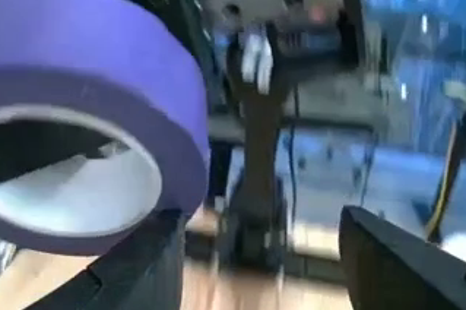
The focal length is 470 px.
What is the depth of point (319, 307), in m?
0.72
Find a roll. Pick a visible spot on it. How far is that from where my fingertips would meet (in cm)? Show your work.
Where the fingertips would meet: pixel (269, 223), depth ≈ 10.9 cm
Roll: pixel (54, 54), depth ≈ 9.0 cm
Forward = object depth − fingertip depth = 9.0 − 10.9 = -1.9 cm
Right of the fingertips ≈ -4.3 cm
Down from the fingertips ≈ -3.5 cm
Total distance = √(forward² + right² + down²) = √((-1.9)² + (-4.3)² + (-3.5)²) = 5.9 cm
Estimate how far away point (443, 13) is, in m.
3.51
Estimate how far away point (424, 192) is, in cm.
320.1
